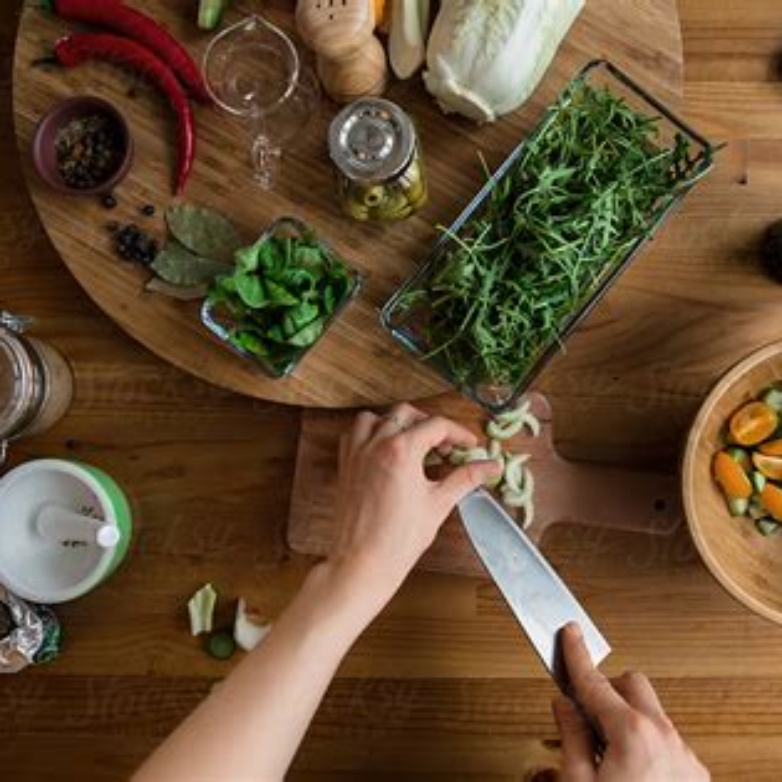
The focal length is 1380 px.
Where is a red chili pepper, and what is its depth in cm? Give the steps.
Pixel: (145, 68)
Edges: (75, 33), (192, 137)
Size in the image = sqrt((192 - 75)^2 + (137 - 33)^2) = 157 px
True size ≈ 11.8 cm
Distance = focal length * true size / size in the image = 1380 * 11.8 / 157 = 103.7 cm
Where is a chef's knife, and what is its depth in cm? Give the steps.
Pixel: (527, 582)
Edges: (467, 495), (597, 664)
Size in the image = sqrt((597 - 467)^2 + (664 - 495)^2) = 213 px
True size ≈ 15.8 cm
Distance = focal length * true size / size in the image = 1380 * 15.8 / 213 = 102.4 cm
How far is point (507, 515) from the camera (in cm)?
103.2
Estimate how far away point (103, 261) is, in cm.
104.0
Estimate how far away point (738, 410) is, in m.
1.037
